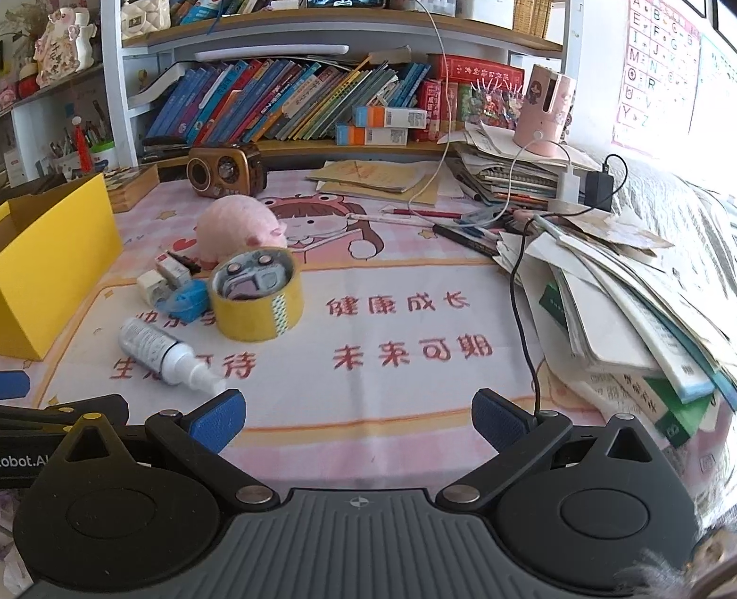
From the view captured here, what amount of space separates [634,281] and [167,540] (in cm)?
40.4

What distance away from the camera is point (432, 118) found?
690mm

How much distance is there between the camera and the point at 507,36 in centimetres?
53.4

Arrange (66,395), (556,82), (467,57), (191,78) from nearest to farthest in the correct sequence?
1. (66,395)
2. (556,82)
3. (191,78)
4. (467,57)

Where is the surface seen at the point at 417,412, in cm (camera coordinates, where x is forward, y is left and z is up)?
(24.1, -3.5, -8.0)

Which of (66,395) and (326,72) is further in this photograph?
(326,72)

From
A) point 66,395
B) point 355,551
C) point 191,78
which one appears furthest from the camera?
point 191,78

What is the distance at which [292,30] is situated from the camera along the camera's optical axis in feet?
1.88

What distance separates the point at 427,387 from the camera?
0.26 m

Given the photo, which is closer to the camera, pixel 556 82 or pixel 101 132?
pixel 556 82

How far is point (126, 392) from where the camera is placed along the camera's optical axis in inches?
9.06

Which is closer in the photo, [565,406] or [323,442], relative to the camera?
[323,442]

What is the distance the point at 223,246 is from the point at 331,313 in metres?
0.13

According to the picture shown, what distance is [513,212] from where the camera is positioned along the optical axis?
465 mm

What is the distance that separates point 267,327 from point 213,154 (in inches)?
14.02

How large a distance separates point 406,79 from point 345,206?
375mm

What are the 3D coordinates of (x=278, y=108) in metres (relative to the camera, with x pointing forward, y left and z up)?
(0.651, 0.186, 0.405)

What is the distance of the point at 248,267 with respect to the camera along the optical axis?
1.005ft

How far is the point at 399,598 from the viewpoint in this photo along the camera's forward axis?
3.3cm

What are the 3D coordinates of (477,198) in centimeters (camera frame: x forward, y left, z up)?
(56.1, -18.4, 17.1)

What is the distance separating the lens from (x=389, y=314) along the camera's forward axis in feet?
1.05

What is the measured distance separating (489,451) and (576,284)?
0.18 metres

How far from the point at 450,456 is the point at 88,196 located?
460mm
